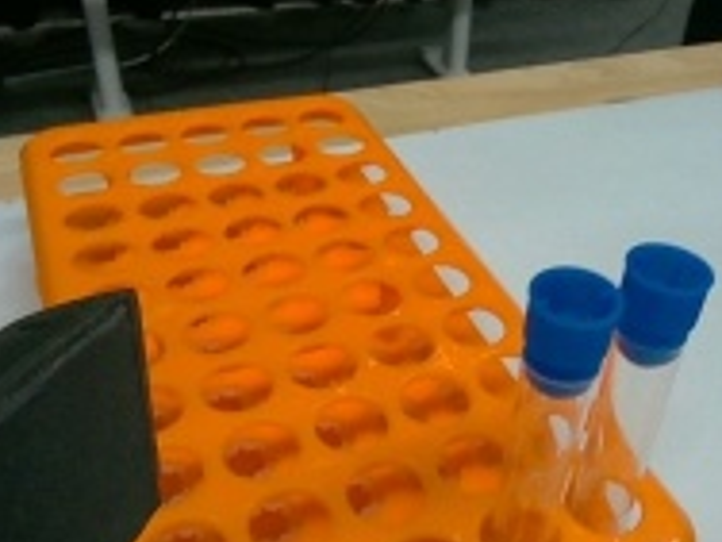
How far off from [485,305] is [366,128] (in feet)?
0.376

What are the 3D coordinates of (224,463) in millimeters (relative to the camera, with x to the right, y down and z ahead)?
(-31, 45, 200)

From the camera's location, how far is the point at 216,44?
207.7 centimetres

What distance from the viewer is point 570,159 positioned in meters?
0.414

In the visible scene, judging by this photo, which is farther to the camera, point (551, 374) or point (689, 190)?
point (689, 190)

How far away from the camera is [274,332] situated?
0.234m

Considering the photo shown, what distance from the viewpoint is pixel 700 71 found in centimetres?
56.4

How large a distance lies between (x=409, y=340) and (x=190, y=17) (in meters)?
2.056

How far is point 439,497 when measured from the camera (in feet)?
0.619

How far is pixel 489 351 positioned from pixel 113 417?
6.27 inches

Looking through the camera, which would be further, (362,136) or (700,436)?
(362,136)

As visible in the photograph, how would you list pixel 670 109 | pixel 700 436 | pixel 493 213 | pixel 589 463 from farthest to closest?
pixel 670 109
pixel 493 213
pixel 700 436
pixel 589 463

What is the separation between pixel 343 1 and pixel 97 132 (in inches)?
82.16

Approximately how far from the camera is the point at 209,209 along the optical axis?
0.283 metres

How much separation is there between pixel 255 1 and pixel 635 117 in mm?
1897

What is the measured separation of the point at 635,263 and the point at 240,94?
1.792 meters

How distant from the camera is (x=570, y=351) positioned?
0.137m

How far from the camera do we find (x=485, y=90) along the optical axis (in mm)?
523

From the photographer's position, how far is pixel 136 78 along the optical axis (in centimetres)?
191.1

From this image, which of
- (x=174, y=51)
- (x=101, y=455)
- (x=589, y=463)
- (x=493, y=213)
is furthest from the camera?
(x=174, y=51)

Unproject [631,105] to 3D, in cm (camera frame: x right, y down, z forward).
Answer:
(15.6, -9.6, 46.7)

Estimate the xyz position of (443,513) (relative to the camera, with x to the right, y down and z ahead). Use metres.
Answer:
(0.019, 0.054, 0.185)

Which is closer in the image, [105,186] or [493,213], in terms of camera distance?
[105,186]
